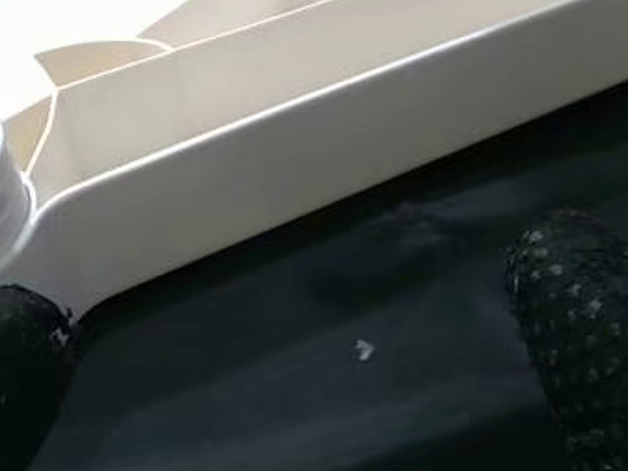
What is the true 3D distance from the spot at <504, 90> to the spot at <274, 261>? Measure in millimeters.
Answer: 77
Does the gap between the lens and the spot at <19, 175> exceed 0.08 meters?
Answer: yes
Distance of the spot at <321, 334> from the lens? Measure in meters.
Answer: 0.160
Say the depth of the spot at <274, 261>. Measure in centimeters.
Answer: 17.8
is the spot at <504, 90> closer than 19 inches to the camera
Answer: yes
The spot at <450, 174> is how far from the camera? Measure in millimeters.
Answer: 199
